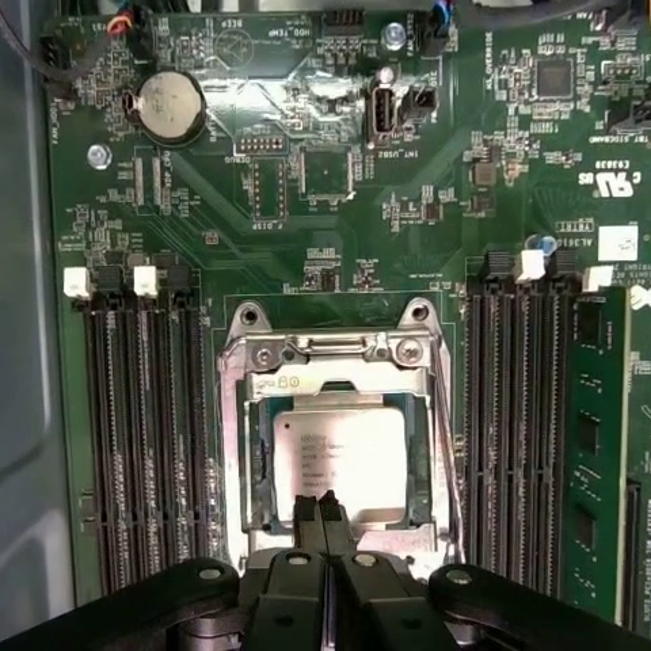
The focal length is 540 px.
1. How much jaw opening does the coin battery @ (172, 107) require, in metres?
0.022 m
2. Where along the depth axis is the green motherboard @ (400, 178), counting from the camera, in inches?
6.9 in
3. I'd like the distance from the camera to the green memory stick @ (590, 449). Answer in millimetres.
164 mm
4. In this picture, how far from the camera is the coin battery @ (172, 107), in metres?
0.166 m
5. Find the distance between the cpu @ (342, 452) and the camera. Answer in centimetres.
17.3 cm
